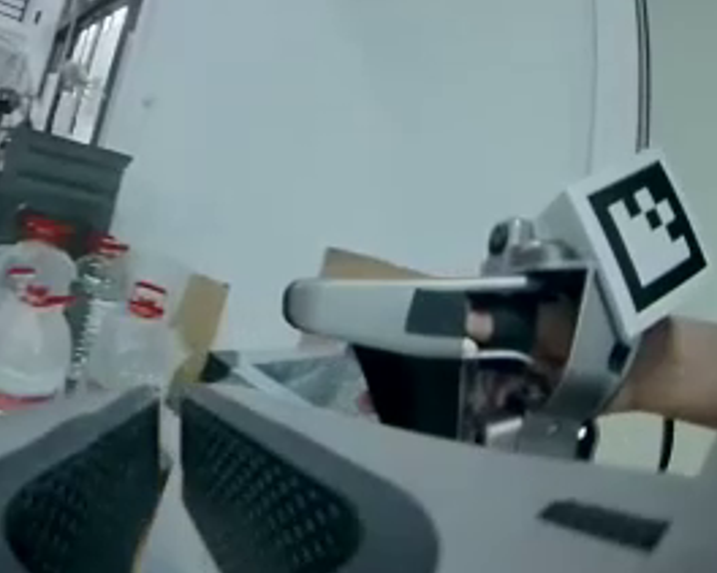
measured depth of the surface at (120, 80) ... 202.5 cm
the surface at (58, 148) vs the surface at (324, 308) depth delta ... 90.9 cm
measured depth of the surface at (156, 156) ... 173.9 cm
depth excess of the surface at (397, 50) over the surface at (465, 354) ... 94.2 cm
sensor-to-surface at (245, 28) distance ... 146.2 cm
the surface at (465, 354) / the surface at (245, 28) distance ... 173.5 cm
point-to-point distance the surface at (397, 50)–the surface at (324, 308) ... 117.3 cm
